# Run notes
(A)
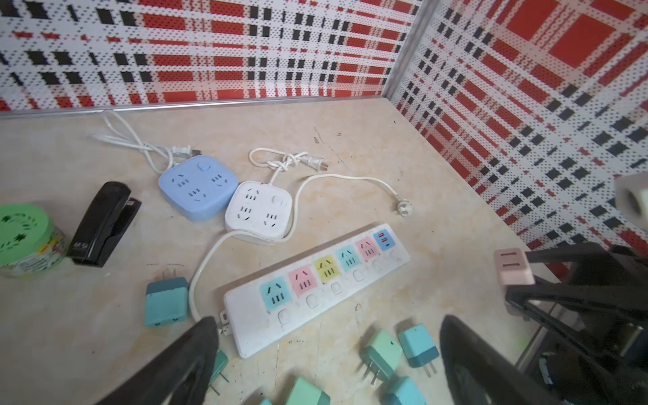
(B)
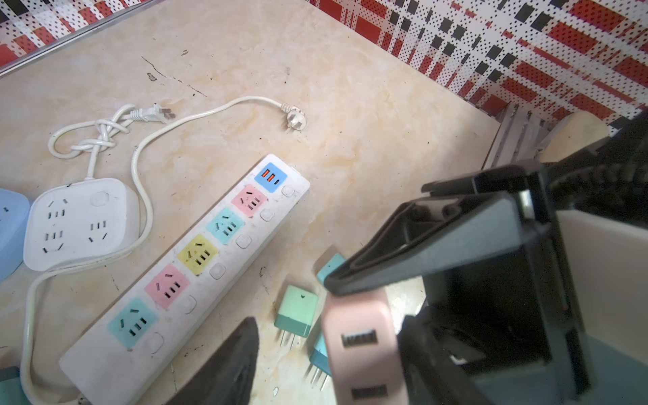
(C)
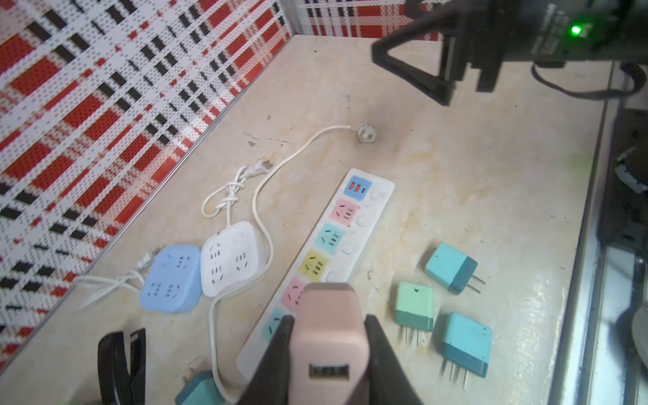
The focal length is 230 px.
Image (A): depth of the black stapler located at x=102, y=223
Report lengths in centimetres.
Approximately 28.8 centimetres
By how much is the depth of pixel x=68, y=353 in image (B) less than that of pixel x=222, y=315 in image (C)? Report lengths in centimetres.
12.7 centimetres
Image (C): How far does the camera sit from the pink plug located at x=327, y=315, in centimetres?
Approximately 8.1 centimetres
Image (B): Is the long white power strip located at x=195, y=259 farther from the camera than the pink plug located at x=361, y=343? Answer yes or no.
Yes
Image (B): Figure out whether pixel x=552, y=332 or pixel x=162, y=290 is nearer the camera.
Pixel x=552, y=332
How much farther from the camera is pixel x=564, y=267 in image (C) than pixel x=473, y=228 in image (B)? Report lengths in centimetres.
17.1 centimetres
